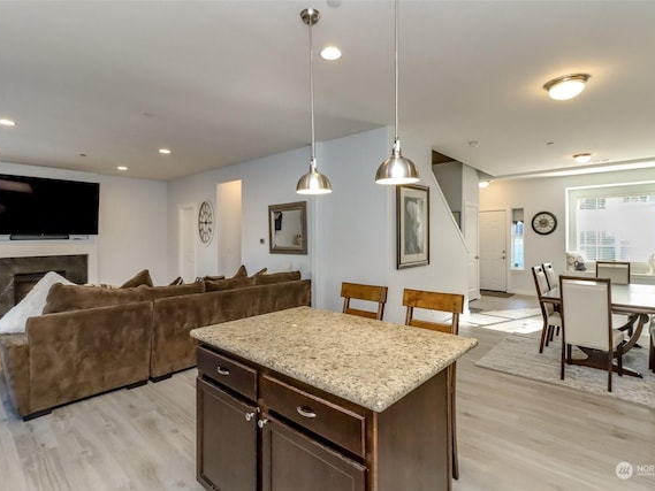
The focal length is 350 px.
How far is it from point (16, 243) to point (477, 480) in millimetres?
7647

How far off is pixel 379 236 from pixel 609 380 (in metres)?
2.53

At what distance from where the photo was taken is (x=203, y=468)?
5.81 ft

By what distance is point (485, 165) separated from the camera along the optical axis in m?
6.06

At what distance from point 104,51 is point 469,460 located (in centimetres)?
359

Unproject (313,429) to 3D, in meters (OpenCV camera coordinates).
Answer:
(-0.05, 0.66, 1.24)

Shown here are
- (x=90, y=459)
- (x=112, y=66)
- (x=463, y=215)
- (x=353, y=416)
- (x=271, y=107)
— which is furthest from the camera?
(x=463, y=215)

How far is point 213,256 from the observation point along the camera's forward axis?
6973 millimetres

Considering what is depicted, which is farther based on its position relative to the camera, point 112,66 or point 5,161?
point 5,161

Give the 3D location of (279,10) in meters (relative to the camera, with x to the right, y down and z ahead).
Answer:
(-0.27, -1.32, 1.94)

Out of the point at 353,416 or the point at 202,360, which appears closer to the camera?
the point at 353,416

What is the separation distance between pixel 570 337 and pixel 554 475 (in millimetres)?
1656

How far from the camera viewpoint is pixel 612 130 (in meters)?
4.11

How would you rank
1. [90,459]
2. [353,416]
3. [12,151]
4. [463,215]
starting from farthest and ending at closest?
[463,215]
[12,151]
[90,459]
[353,416]

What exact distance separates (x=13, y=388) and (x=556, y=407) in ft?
13.6

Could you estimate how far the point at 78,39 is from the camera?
2247mm

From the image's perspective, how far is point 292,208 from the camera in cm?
516

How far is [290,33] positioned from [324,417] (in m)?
2.17

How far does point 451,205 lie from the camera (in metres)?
6.67

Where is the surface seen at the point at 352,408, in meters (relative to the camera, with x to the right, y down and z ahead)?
(0.08, 0.54, 1.14)

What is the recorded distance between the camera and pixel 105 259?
7234mm

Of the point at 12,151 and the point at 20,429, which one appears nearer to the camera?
the point at 20,429

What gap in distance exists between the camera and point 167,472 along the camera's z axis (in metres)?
2.04
